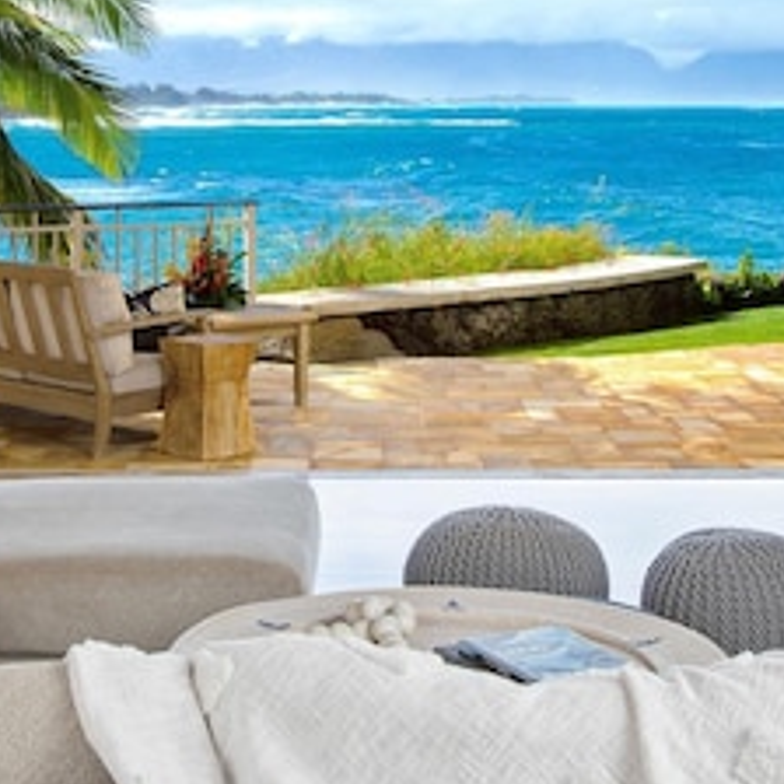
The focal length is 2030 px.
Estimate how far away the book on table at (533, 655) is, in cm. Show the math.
Endpoints: (437, 650), (630, 662)
Physical size ~ 28.7 cm
Apparent size = sqrt((630 - 437)**2 + (662 - 650)**2) = 193 px
Distance from the camera = focal length * physical size / apparent size = 2030 * 28.7 / 193 = 301.9 cm
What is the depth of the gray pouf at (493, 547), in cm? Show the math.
Endpoints: (406, 556), (608, 571)
Physical size ~ 38.0 cm
Apparent size = sqrt((608 - 406)**2 + (571 - 556)**2) = 203 px
Distance from the camera = focal length * physical size / apparent size = 2030 * 38.0 / 203 = 380.0 cm
